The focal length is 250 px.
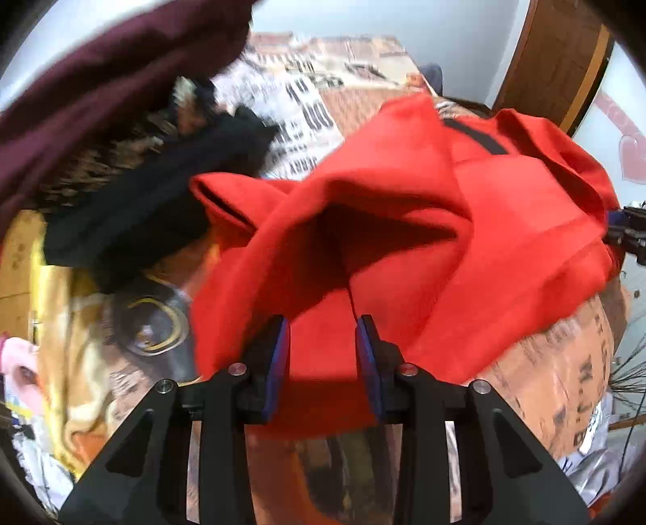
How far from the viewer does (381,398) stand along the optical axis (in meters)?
0.068

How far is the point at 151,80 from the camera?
0.091 meters

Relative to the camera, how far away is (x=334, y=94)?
0.928 ft

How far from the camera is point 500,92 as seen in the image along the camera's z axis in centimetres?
131.4

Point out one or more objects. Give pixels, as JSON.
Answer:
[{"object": "red garment", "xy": [423, 226]}, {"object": "patterned bed", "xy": [566, 363]}]

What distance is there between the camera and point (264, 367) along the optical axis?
0.254ft

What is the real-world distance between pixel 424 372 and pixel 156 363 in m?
0.248

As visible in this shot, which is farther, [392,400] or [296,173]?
[296,173]

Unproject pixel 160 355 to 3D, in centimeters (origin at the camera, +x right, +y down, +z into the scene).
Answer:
(-16.4, 9.4, 20.0)

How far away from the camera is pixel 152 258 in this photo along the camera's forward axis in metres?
0.224

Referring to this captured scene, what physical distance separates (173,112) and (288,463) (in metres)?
0.269

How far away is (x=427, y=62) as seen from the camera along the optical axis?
1.182m

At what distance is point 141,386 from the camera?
185mm

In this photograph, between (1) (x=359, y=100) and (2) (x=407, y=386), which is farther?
(1) (x=359, y=100)

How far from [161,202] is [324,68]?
20.25 inches

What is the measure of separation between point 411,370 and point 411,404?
0.043ft

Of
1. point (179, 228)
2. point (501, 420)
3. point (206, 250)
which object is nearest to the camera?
point (501, 420)

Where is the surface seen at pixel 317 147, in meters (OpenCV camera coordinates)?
(-0.006, -0.129, 0.259)
